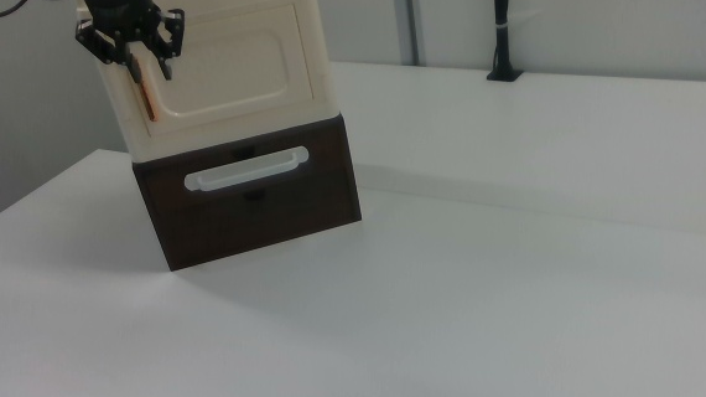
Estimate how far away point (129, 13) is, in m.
0.91
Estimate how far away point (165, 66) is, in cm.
102.1
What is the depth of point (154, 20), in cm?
94.9
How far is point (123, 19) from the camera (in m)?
0.91
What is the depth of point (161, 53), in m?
1.00
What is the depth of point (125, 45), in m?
0.97
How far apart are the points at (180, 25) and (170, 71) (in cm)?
9.1
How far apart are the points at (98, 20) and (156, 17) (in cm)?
7.0
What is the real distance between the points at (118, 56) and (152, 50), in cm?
5.3
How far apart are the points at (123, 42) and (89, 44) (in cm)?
4.3
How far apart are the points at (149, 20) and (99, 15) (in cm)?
6.3
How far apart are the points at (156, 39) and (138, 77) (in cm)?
7.2
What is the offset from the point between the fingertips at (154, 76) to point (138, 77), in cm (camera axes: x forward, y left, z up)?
-1.5, 1.7, -0.5
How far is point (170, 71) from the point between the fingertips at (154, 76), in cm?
3.0
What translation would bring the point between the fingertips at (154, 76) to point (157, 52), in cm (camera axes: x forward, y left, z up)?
-5.2, -2.2, 2.0
